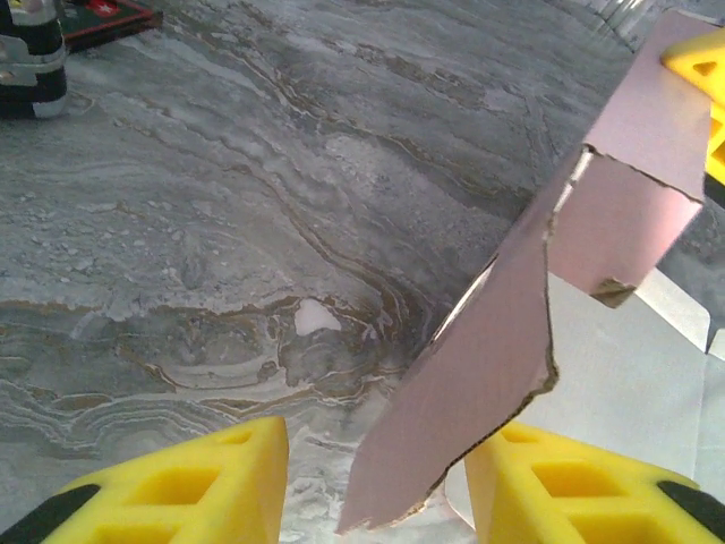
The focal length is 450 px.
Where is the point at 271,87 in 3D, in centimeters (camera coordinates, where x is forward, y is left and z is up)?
(27.8, 6.1, 11.6)

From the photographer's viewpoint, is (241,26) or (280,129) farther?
(241,26)

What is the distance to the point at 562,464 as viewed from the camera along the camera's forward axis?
70mm

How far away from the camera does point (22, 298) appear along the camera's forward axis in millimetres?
162

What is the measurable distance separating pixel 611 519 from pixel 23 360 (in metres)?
0.178

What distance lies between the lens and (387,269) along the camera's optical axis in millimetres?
237

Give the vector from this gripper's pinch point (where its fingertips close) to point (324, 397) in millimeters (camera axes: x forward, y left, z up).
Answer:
(94, 20, -17)

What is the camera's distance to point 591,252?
4.14 inches

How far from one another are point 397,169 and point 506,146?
0.393ft

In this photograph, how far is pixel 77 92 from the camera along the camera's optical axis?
219 mm

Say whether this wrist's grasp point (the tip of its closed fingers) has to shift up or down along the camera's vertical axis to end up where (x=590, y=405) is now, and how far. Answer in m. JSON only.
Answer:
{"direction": "down", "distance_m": 0.038}

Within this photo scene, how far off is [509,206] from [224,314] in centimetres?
21.1

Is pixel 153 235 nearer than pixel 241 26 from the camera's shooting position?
Yes

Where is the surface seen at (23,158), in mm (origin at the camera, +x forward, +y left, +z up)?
(190, 149, 50)

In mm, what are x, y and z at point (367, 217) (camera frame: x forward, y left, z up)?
(252, 0, 31)

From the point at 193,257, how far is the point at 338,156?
113 mm

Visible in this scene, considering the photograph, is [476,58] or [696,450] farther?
[476,58]

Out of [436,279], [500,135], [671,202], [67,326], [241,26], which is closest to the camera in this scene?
[671,202]

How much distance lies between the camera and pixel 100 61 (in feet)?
0.771

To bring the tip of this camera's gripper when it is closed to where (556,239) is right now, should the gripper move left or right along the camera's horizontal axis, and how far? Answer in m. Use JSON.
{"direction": "right", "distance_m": 0.045}

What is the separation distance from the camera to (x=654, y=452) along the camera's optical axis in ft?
0.794

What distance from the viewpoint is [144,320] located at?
0.175 metres

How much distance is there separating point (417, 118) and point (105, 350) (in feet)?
0.828

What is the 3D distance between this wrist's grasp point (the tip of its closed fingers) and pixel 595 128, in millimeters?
90

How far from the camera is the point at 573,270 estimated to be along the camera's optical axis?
10.8cm

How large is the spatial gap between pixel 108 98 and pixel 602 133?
0.230 meters

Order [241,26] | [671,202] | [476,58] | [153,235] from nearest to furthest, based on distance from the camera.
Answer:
1. [671,202]
2. [153,235]
3. [241,26]
4. [476,58]
